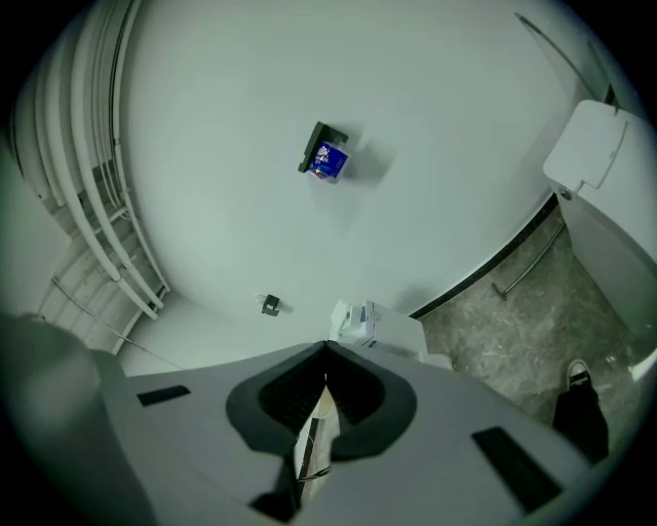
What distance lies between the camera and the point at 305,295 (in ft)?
3.60

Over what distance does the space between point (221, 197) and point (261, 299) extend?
32.13 inches

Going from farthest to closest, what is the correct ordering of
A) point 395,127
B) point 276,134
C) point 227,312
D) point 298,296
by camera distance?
1. point 227,312
2. point 298,296
3. point 276,134
4. point 395,127

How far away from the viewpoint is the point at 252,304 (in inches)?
54.59

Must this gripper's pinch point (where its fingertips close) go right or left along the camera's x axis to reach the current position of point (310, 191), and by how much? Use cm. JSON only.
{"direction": "left", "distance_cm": 6.7}

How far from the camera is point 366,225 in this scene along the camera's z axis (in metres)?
0.66

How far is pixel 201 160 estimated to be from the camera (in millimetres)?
543

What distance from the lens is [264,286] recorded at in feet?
3.67

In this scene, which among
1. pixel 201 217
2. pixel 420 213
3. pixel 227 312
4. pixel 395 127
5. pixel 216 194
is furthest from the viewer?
pixel 227 312

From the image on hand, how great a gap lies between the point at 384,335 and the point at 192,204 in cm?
121.3

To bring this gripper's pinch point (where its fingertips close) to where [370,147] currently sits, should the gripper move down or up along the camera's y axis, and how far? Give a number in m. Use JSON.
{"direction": "up", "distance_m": 0.453}

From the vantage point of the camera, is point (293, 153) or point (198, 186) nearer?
point (293, 153)

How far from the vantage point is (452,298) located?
0.84 meters

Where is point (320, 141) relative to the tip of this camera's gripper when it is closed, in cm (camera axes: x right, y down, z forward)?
(-1.8, -44.8, 31.6)

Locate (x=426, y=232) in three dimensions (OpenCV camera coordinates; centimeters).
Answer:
(43.4, -14.0, 61.6)

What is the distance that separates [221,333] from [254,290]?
1.30 m

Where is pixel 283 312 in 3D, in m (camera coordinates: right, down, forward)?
(-0.409, 0.445, 1.357)

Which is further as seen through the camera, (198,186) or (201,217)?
(201,217)

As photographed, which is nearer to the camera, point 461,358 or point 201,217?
point 461,358

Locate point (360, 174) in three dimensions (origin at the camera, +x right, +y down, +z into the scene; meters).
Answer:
(0.119, -0.331, 0.519)

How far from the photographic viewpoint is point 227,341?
1.78 meters

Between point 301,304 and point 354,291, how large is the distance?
467 mm

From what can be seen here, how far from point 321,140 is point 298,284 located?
821mm

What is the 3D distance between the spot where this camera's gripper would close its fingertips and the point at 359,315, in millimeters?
494

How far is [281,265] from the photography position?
0.93m

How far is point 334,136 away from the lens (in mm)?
444

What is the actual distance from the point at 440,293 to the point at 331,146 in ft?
3.23
